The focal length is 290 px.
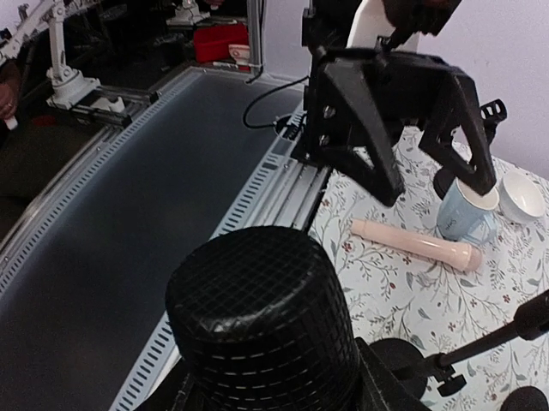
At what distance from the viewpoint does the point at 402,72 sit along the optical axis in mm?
151

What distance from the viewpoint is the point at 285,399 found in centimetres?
5.5

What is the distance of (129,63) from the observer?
263.0 cm

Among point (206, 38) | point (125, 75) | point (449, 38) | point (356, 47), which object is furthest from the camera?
point (125, 75)

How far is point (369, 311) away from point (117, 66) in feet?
10.900

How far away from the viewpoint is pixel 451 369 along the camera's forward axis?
0.205 metres

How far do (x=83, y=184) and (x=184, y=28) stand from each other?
0.931m

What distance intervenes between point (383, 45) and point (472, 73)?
602 mm

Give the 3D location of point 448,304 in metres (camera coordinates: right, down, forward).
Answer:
(0.271, 0.158, 0.386)

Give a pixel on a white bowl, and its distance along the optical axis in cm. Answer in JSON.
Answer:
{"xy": [521, 196], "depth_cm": 47.0}

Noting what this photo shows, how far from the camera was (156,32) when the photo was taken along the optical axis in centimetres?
300.5

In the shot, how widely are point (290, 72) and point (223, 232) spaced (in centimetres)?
52.2

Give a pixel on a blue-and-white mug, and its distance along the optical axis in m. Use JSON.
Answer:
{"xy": [467, 214], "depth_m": 0.384}

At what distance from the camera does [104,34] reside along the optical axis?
8.131ft

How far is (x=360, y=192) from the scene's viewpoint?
0.525 meters

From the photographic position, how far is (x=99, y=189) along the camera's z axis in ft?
1.753

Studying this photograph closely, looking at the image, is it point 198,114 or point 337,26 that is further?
point 198,114

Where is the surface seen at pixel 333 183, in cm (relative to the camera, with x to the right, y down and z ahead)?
(10.7, -3.7, 53.8)

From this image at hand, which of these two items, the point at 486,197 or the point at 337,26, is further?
the point at 486,197
